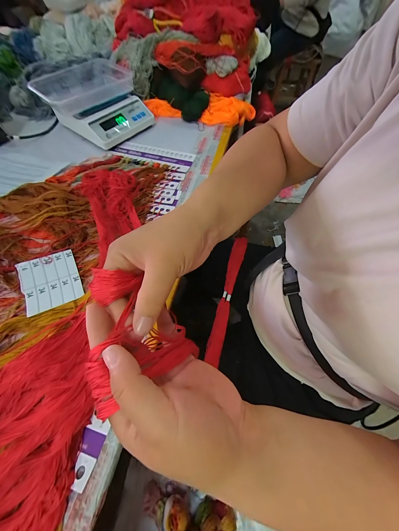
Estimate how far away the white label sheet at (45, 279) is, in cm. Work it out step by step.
Opposite edges: (21, 291), (79, 275)
Physical size ≈ 10.1 cm
Size in pixels = √((79 - 21)² + (291 - 275)²) = 60 px
Focal length ≈ 210 px
Depth = focal length · physical size / size in pixels = 210 · 10.1 / 60 = 35.4 cm
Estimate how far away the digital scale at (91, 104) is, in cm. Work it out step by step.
Opposite edges: (54, 114), (131, 74)
Physical size ≈ 25.6 cm
Size in pixels = √((131 - 54)² + (114 - 74)²) = 87 px
Depth = focal length · physical size / size in pixels = 210 · 25.6 / 87 = 61.8 cm
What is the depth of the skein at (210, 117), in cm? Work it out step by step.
Opposite edges: (149, 109), (255, 109)
Physical size ≈ 33.5 cm
Size in pixels = 255 - 149 = 106 px
Depth = focal length · physical size / size in pixels = 210 · 33.5 / 106 = 66.4 cm
